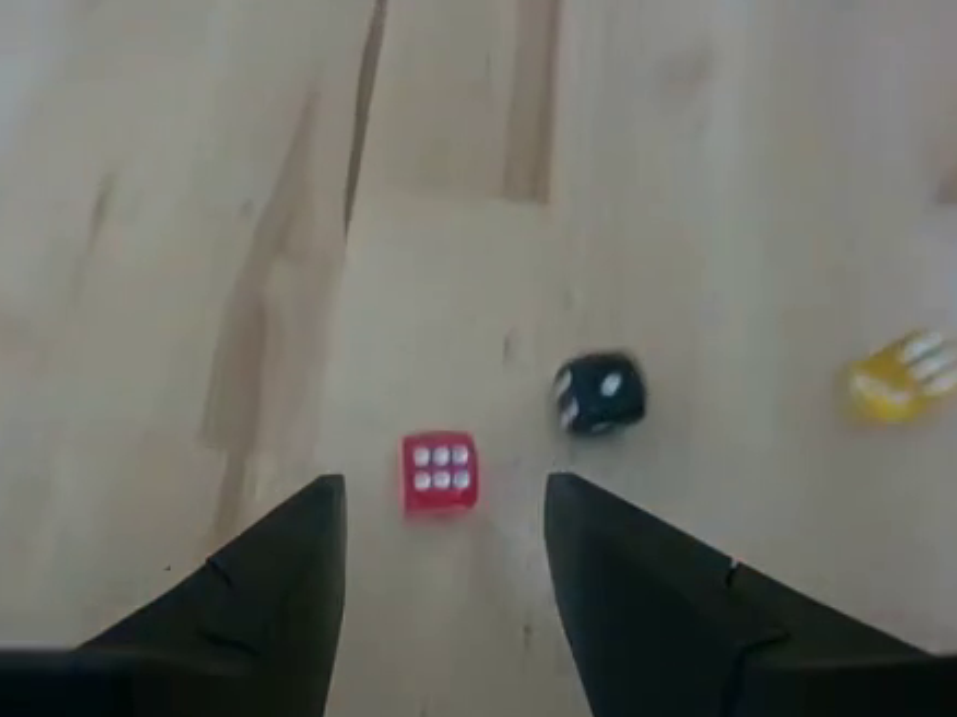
Q: For the shortest reach from an image edge to the tiny yellow die at 907,377, should the arm enter from the left or right edge?
A: right
Q: If the photo were rotated 180 degrees, would the tiny yellow die at 907,377 be to the right or left of the small red die at 435,453?
A: left
Q: Scanning the picture left to right like English text, which would you reach first, the black die at 601,388 or the small red die at 435,453?
A: the small red die
